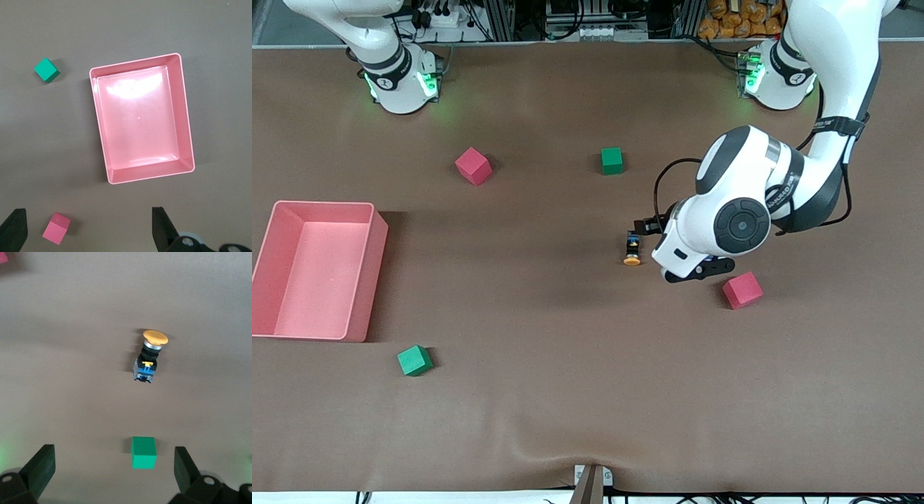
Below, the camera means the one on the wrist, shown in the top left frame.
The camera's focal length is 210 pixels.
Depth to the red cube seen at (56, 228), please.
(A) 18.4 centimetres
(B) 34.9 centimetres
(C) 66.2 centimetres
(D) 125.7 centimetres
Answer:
C
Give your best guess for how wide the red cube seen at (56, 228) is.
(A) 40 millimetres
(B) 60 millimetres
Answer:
B
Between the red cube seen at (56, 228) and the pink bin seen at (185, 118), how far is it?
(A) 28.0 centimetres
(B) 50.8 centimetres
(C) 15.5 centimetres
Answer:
B
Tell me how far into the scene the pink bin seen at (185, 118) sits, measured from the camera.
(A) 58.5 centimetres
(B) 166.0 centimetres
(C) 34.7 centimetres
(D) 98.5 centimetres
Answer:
A
